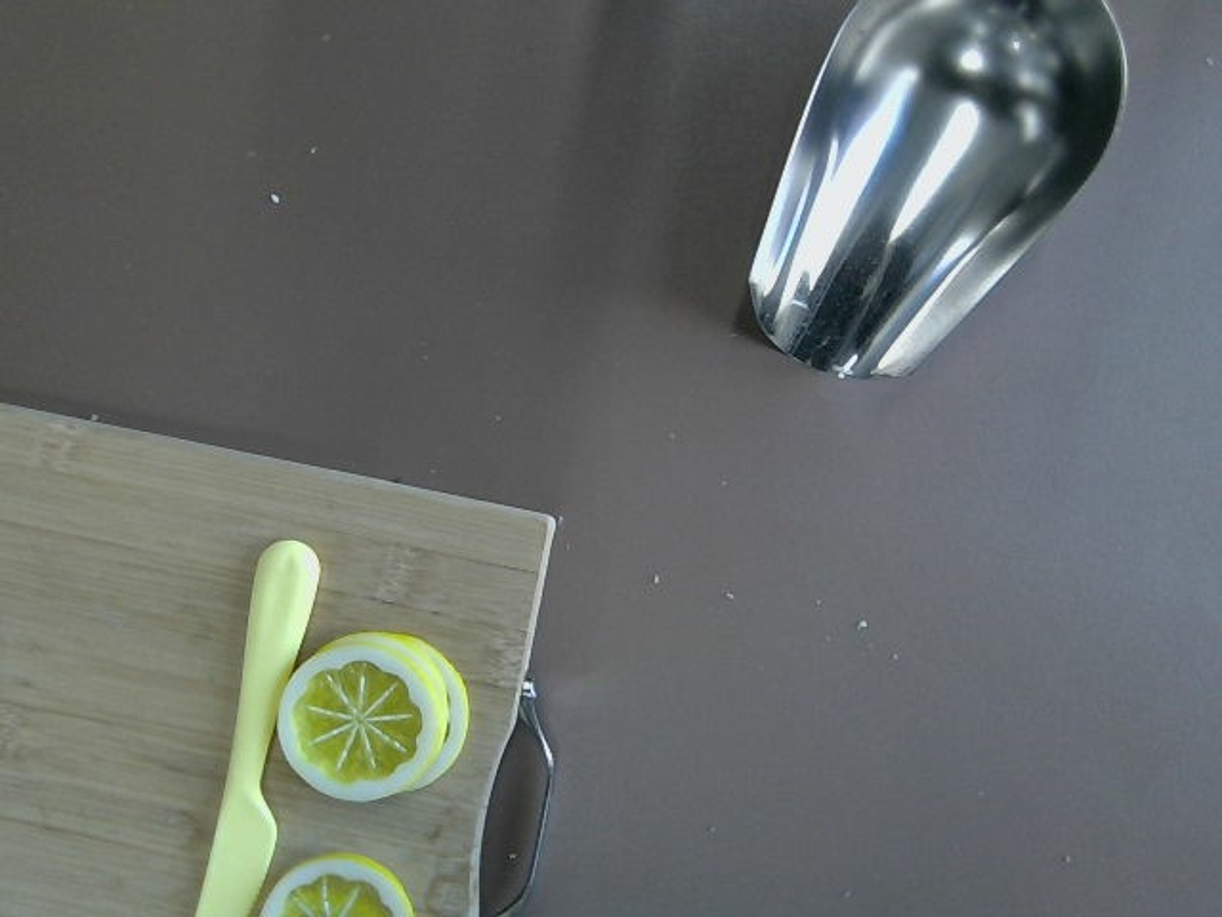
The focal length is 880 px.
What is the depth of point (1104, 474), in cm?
33.4
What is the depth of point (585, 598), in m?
0.341
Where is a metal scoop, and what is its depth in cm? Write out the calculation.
Position in the image: (936, 172)
Edge pixels: (801, 122), (1050, 219)
Size in pixels = √((1050 - 801)² + (219 - 122)²) = 267 px
Physical size ≈ 9.1 cm
Distance from the camera = focal length · physical size / size in pixels = 880 · 9.1 / 267 = 30.0 cm
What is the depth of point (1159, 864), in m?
0.340
